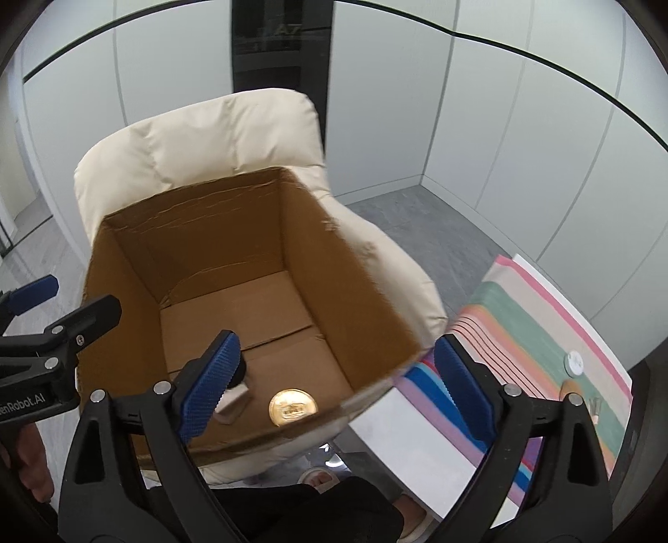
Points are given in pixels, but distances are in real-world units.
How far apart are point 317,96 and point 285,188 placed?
0.746 metres

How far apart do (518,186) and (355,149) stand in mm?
849

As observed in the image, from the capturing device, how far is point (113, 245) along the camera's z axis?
0.255 m

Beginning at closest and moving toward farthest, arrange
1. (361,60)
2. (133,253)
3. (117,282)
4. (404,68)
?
(117,282)
(133,253)
(361,60)
(404,68)

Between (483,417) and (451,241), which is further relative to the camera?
(451,241)

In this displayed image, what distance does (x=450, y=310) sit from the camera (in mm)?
963

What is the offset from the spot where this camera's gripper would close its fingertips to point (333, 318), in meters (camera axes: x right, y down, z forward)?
(-0.003, 0.034, 0.201)

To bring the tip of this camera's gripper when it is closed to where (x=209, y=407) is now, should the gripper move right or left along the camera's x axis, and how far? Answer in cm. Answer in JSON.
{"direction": "left", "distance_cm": 4.7}

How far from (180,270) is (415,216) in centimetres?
123.2

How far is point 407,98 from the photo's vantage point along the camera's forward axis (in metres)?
1.065

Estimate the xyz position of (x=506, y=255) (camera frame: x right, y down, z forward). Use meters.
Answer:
(0.949, -0.047, 1.200)

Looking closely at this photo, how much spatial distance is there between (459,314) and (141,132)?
2.241ft

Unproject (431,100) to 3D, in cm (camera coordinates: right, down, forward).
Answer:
(53.2, -90.3, 114.5)

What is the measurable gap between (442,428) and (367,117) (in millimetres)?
1181

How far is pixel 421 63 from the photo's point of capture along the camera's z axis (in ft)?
3.067

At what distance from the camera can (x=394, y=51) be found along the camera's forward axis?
32.72 inches

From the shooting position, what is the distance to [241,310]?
420 millimetres

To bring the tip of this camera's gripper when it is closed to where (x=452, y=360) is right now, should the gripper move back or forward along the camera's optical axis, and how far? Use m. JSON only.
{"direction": "back", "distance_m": 0.040}

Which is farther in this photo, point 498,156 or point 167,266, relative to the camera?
point 498,156

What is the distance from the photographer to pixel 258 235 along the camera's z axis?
40.9 centimetres

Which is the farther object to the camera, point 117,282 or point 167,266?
point 167,266

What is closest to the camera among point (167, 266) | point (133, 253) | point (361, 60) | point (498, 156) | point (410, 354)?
point (410, 354)

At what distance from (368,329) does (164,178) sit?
0.446 metres

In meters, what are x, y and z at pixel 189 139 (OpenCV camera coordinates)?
(-0.274, -0.233, 0.388)

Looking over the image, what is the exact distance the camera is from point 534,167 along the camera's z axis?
89.3cm

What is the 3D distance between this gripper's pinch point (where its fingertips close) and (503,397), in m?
0.086

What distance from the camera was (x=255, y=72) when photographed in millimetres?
2007
